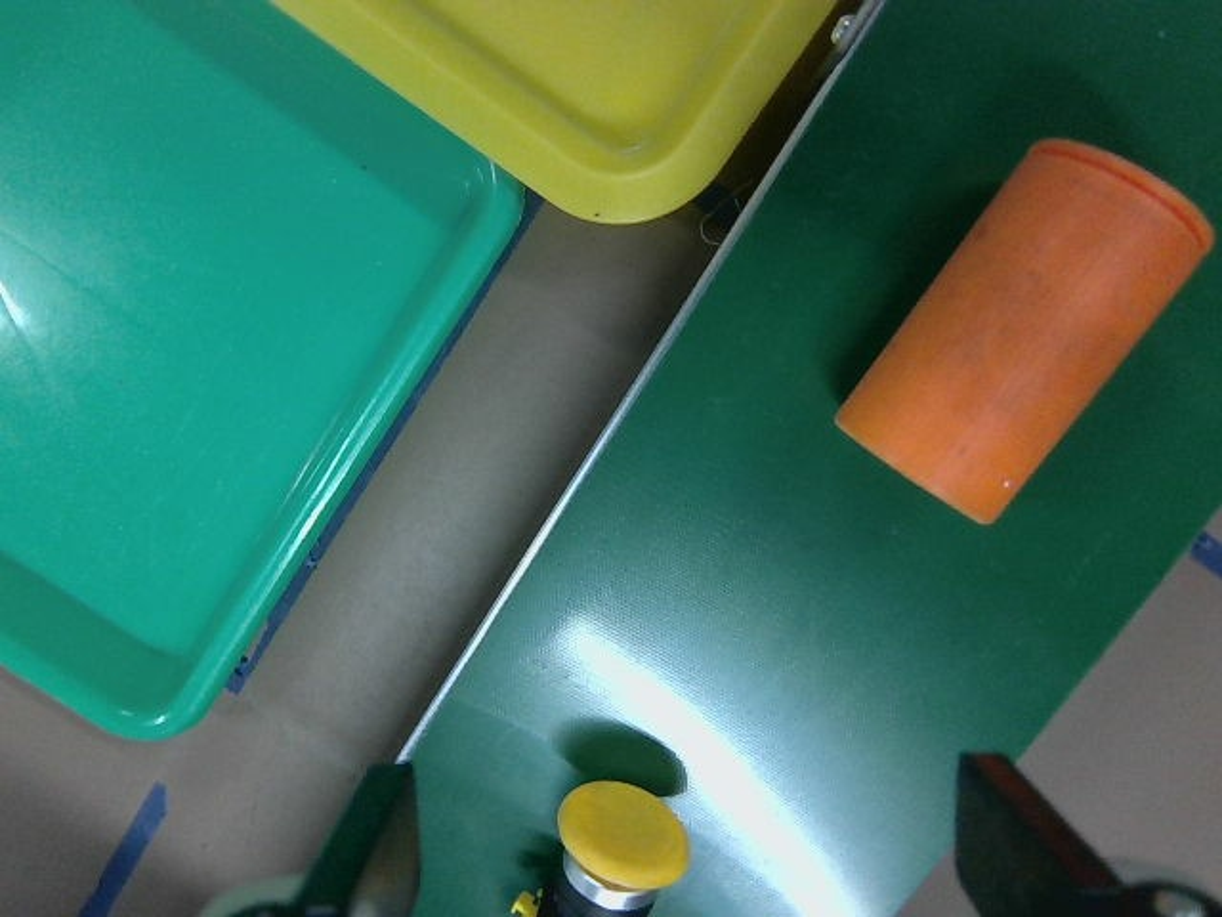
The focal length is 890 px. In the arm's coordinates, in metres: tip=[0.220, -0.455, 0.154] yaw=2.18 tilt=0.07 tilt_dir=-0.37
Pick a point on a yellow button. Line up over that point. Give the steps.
Yellow button: pixel (621, 831)
Going straight down, the gripper lands at: (675, 611)
Gap right in the image ≈ -0.016 m
Gap up in the image ≈ -0.060 m
Image right, in the arm's axes = (cos(yaw), sin(yaw)) = (cos(2.18), sin(2.18)) = (-0.572, 0.820)
Image up, in the arm's axes = (-sin(yaw), cos(yaw)) = (-0.820, -0.572)
Move = gap right · image right + gap up · image up = -0.016 · (-0.572, 0.820) + (-0.060) · (-0.820, -0.572) = (0.058, 0.021) m
New position = tip + move = (0.220, -0.455) + (0.058, 0.021) = (0.278, -0.434) m
Length of the move = √(0.058² + 0.021²) = 0.062 m
Lined up to begin with (within 0.02 m)? 0.062 ≥ 0.02, so no
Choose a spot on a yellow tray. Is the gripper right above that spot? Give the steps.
Yellow tray: pixel (617, 104)
Going straight down, the gripper lands at: (675, 611)
Gap right in the image ≈ -0.016 m
Gap up in the image ≈ 0.152 m
Image right, in the arm's axes = (cos(yaw), sin(yaw)) = (cos(2.18), sin(2.18)) = (-0.572, 0.820)
Image up, in the arm's axes = (-sin(yaw), cos(yaw)) = (-0.820, -0.572)
Move = gap right · image right + gap up · image up = -0.016 · (-0.572, 0.820) + 0.152 · (-0.820, -0.572) = (-0.115, -0.100) m
New position = tip + move = (0.220, -0.455) + (-0.115, -0.100) = (0.105, -0.555) m
Length of the move = √((-0.115)² + (-0.100)²) = 0.152 m
Lined up (within 0.02 m)? 0.152 ≥ 0.02, so no
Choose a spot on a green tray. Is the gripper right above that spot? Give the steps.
Green tray: pixel (249, 247)
Going straight down, the gripper lands at: (675, 611)
Gap right in the image ≈ -0.143 m
Gap up in the image ≈ 0.111 m
Image right, in the arm's axes = (cos(yaw), sin(yaw)) = (cos(2.18), sin(2.18)) = (-0.572, 0.820)
Image up, in the arm's axes = (-sin(yaw), cos(yaw)) = (-0.820, -0.572)
Move = gap right · image right + gap up · image up = -0.143 · (-0.572, 0.820) + 0.111 · (-0.820, -0.572) = (-0.009, -0.181) m
New position = tip + move = (0.220, -0.455) + (-0.009, -0.181) = (0.211, -0.636) m
Length of the move = √((-0.009)² + (-0.181)²) = 0.181 m
Lined up (within 0.02 m)? 0.181 ≥ 0.02, so no
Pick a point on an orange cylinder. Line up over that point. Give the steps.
Orange cylinder: pixel (1083, 247)
Going straight down, the gripper lands at: (675, 611)
Gap right in the image ≈ 0.093 m
Gap up in the image ≈ 0.096 m
Image right, in the arm's axes = (cos(yaw), sin(yaw)) = (cos(2.18), sin(2.18)) = (-0.572, 0.820)
Image up, in the arm's axes = (-sin(yaw), cos(yaw)) = (-0.820, -0.572)
Move = gap right · image right + gap up · image up = 0.093 · (-0.572, 0.820) + 0.096 · (-0.820, -0.572) = (-0.132, 0.021) m
New position = tip + move = (0.220, -0.455) + (-0.132, 0.021) = (0.088, -0.434) m
Length of the move = √((-0.132)² + 0.021²) = 0.134 m
Lined up to begin with (within 0.02 m)? 0.134 ≥ 0.02, so no
